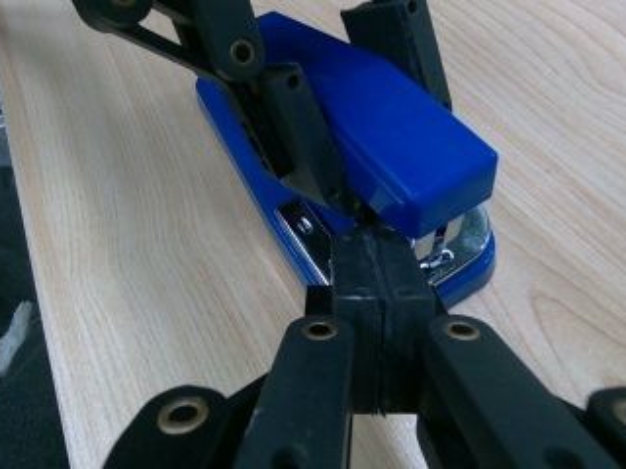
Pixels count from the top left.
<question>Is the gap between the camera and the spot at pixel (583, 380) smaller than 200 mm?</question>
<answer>Yes.</answer>
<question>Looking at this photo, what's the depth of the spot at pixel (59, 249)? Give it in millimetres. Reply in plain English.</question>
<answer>It's about 148 mm away.</answer>
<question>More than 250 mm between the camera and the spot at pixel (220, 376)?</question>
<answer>No.</answer>
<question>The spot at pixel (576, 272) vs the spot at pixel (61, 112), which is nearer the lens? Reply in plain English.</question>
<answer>The spot at pixel (576, 272) is closer to the camera.</answer>
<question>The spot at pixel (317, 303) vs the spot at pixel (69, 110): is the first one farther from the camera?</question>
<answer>No.</answer>
